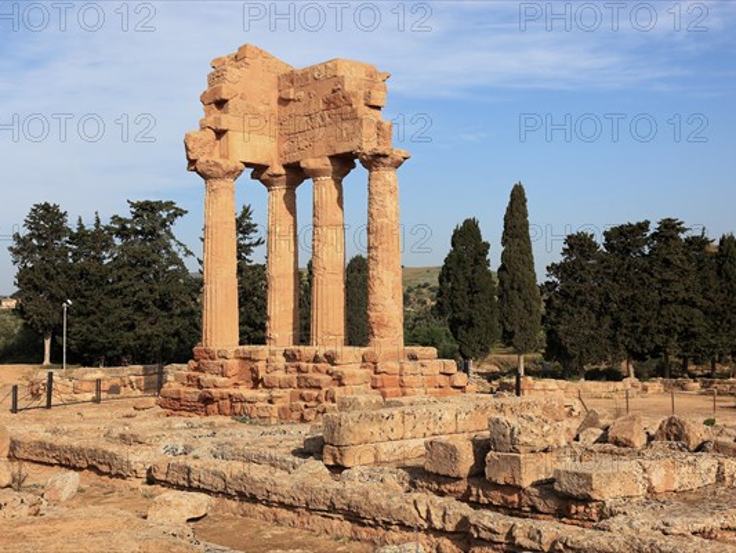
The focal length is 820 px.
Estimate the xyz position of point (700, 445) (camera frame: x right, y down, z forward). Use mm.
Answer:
(4669, 2373, 11395)

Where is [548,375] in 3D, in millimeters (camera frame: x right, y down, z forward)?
(10222, 5579, 45999)

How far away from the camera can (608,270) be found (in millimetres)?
42375

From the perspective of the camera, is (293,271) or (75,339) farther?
(75,339)

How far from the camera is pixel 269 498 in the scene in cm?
987

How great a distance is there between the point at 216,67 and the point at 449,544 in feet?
56.2

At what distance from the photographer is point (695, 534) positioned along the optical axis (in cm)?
716

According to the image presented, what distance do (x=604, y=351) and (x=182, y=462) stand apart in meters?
33.0

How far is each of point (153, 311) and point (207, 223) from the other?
22.6m

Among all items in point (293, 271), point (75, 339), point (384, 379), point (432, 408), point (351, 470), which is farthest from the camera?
point (75, 339)

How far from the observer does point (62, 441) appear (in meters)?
13.9

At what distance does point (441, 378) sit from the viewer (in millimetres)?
19401

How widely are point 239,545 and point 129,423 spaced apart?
8.76 meters

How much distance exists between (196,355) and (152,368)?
8.75m

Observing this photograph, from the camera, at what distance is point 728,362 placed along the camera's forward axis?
44.6 metres

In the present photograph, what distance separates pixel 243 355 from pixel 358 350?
10.3ft

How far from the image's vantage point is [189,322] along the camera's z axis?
44314mm

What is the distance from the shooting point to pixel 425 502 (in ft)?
27.2

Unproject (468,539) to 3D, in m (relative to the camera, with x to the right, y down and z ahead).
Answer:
(0.97, 2.54, 7.86)

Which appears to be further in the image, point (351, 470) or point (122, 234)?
point (122, 234)

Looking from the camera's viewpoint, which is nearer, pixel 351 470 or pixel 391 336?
pixel 351 470

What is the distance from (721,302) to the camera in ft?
138

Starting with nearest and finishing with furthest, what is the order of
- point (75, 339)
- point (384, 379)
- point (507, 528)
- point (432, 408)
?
point (507, 528), point (432, 408), point (384, 379), point (75, 339)
